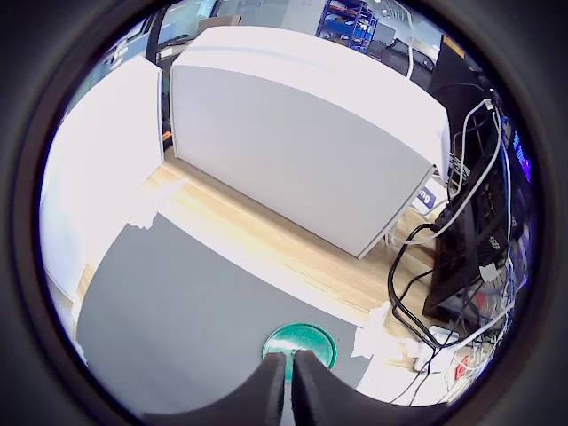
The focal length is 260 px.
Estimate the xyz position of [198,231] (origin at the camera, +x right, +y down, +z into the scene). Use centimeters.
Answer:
(-11.8, 1.5, 32.1)

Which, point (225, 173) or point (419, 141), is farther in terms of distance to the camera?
point (225, 173)

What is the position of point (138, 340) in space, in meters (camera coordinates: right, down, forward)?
(-0.186, 0.152, 0.210)

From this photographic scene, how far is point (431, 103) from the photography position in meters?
0.18

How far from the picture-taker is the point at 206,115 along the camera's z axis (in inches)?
10.94

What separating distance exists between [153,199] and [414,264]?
43.0cm

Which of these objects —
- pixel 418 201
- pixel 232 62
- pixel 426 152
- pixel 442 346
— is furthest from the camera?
pixel 418 201

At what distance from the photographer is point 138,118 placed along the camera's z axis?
251 mm

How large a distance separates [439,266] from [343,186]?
0.744 feet

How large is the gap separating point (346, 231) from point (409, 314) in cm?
16.1

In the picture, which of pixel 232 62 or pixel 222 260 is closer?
pixel 232 62

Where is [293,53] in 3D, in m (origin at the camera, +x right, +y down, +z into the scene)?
(0.007, -0.171, 0.196)

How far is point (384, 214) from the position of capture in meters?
0.26

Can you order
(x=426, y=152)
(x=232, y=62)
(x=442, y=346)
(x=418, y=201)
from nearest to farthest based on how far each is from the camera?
(x=426, y=152) < (x=232, y=62) < (x=442, y=346) < (x=418, y=201)

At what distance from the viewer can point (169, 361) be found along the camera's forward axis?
20.8 cm

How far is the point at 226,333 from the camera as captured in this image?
252mm

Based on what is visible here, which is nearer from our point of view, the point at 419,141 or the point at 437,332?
the point at 419,141

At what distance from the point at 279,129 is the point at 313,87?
0.07m

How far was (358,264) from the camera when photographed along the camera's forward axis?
1.109 ft

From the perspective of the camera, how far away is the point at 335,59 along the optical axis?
19.0 centimetres

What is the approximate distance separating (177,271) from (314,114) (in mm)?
239

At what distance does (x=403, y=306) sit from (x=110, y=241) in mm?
439

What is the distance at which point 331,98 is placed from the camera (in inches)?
7.60
